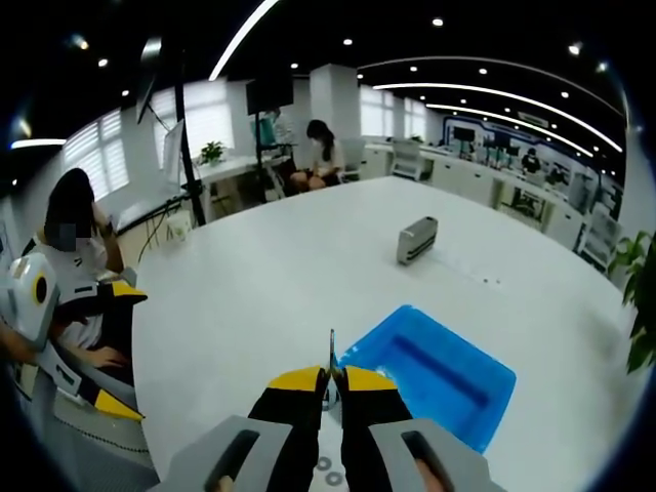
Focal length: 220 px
Is the container at pixel (437, 376) nearer to the point the photo was taken from than the spot at pixel (325, 147)? Answer yes or no.
yes
Is the spot at pixel (185, 345) nearer to the point the photo was taken from than the spot at pixel (341, 84)? Answer yes or no.
yes
Is the spot at pixel (357, 166) nearer to the point the photo was taken from than the spot at pixel (361, 183)? Answer yes or no.
no
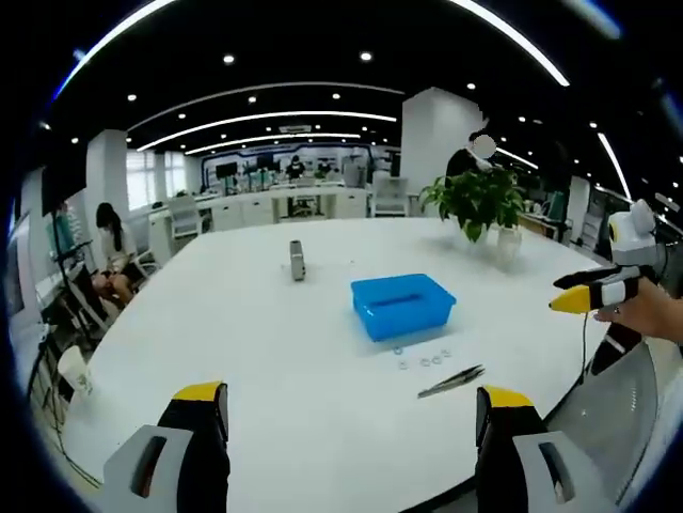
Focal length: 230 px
Is the spot at pixel (201, 229) nearer to the point the photo was taken from than the spot at pixel (360, 309)? Answer yes or no.
no
Is the spot at pixel (216, 342) nearer to the point the photo was taken from than the spot at pixel (235, 208)? Answer yes or no.
yes
Is the spot at pixel (308, 283) nearer to the point the photo was taken from than the spot at pixel (258, 204)? Answer yes or no.
yes
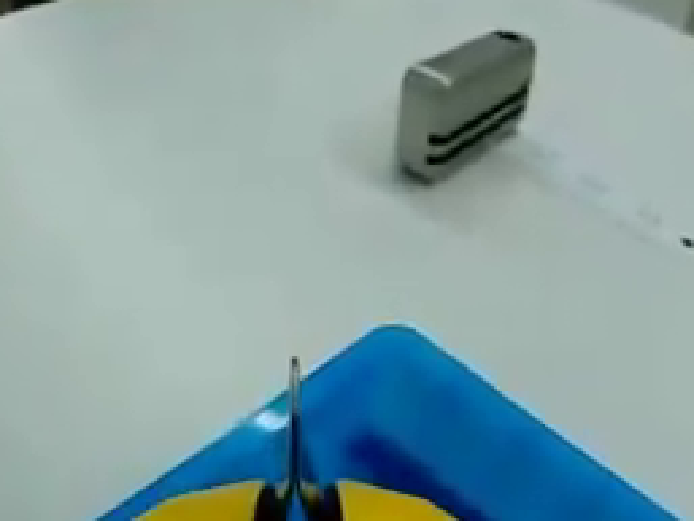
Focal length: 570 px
Is the spot at pixel (130, 363) nearer to the point the photo was taken from than the spot at pixel (201, 41)? Answer yes or no.
yes
Is the spot at pixel (471, 85) nearer to the point the photo was taken from than the spot at pixel (25, 465)? Answer yes or no.
no
Is the spot at pixel (163, 273) nearer to the point the photo was taken from than the spot at pixel (608, 201)? Answer yes or no.
yes
